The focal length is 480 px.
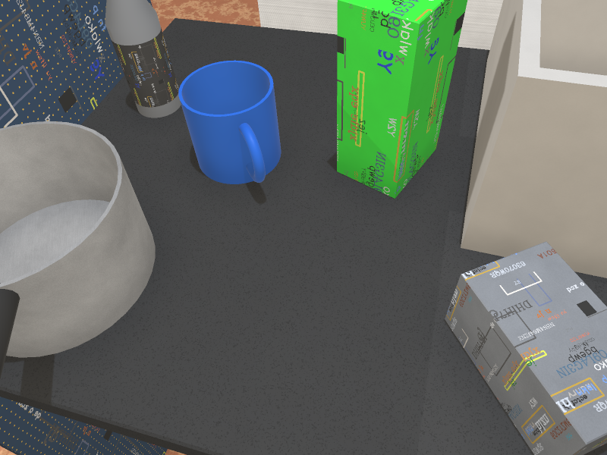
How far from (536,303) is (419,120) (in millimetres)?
183

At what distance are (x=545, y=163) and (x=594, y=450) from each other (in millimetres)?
189

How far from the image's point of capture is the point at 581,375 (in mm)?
279

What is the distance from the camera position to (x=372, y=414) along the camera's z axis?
0.33 meters

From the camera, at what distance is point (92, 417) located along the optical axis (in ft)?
1.13

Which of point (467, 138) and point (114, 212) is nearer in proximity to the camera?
point (114, 212)

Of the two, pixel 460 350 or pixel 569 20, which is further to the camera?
pixel 569 20

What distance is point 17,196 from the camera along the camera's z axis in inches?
17.59

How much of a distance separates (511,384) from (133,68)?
45.6cm

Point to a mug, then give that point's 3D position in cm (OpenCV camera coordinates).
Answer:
(231, 130), at (-6.4, -8.6, 43.0)

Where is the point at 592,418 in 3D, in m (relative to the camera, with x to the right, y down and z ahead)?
(0.157, 0.104, 0.264)

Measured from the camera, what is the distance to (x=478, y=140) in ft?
1.55

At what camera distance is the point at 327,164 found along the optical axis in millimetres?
493

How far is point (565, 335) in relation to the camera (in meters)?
0.29

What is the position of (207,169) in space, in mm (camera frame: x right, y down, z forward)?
(-95, -57, 480)

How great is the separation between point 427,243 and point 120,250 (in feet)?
0.83

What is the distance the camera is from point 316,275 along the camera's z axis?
0.41 meters
